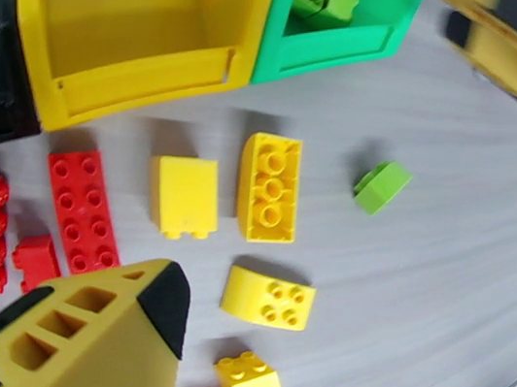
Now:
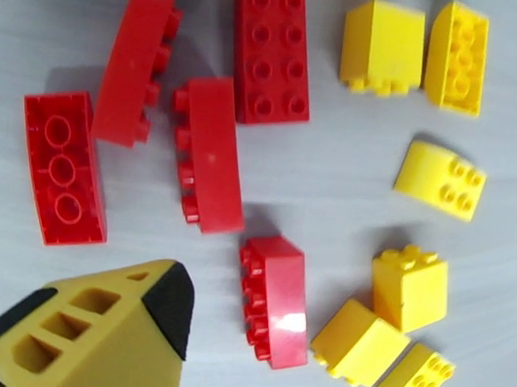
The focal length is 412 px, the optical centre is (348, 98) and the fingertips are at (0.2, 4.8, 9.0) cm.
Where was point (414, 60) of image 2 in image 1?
[207, 208]
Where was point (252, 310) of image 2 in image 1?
out of view
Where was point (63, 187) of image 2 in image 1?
out of view
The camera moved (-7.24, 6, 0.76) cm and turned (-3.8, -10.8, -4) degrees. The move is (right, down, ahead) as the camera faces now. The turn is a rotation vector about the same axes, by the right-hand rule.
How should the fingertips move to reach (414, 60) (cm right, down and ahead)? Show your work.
In image 1: (207, 208)
Lens distortion: too large to triangulate
Depth ≈ 21.0 cm
Right of the camera = (x - centre x) · depth / focal length = (414 - 348) · 21.0 / 412 = 3.4 cm
Down from the camera = (y - centre y) · depth / focal length = (60 - 98) · 21.0 / 412 = -1.9 cm
Offset = (right, down, depth) - fingertips = (3.4, -1.9, 21.0) - (0.2, 4.8, 9.0) = (3.2, -6.7, 12.0) cm
Between the fingers? no
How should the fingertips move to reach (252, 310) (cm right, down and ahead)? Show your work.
In image 1: out of view, so can't triangulate
Depth ≈ 17.8 cm
Right of the camera ≈ -4.8 cm
Down from the camera ≈ 10.5 cm
Offset = (right, down, depth) - fingertips = (-4.8, 10.5, 17.8) - (0.2, 4.8, 9.0) = (-5.0, 5.7, 8.8) cm
Between the fingers? no
